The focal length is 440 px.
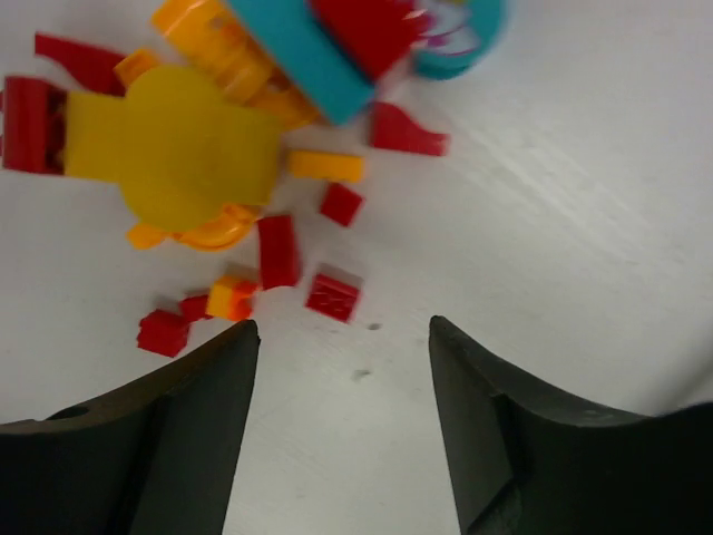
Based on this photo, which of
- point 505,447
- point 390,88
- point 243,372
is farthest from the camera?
point 390,88

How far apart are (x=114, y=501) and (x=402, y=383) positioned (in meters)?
0.180

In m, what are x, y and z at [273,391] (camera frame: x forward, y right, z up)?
(0.237, -0.046, -0.065)

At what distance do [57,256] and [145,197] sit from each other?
9.1 centimetres

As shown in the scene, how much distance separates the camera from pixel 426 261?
214 mm

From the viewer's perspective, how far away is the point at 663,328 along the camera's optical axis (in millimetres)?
217

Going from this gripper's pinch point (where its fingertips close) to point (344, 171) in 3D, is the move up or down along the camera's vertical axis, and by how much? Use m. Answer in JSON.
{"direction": "up", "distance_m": 0.062}

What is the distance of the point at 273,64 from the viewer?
0.586ft

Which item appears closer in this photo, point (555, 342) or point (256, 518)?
point (555, 342)

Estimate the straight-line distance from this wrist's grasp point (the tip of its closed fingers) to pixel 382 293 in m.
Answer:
0.072

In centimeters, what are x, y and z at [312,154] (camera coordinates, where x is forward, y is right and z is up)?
(18.9, -2.0, 5.0)

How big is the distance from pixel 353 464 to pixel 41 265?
0.645ft

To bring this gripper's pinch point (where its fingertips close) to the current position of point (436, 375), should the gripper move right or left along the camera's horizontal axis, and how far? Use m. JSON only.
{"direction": "right", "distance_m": 0.030}

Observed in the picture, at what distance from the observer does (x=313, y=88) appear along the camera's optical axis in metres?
0.152

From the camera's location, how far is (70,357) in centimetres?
23.7

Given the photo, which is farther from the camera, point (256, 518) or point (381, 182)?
point (256, 518)

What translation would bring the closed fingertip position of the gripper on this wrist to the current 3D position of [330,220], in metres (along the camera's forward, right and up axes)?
(0.062, -0.008, 0.043)

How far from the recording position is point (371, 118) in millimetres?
196

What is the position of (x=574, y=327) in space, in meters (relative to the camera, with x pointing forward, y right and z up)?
(0.219, 0.108, -0.028)

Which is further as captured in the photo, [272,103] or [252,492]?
[252,492]

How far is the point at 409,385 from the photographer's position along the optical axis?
232mm

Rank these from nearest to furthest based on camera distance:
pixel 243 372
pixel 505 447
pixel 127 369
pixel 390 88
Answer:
pixel 505 447 < pixel 243 372 < pixel 390 88 < pixel 127 369

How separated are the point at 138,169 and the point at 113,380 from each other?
5.22 inches

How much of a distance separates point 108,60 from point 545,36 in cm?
18.6

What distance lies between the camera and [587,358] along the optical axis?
0.223 meters

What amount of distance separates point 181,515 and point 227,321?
0.481ft

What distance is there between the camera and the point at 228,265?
8.63 inches
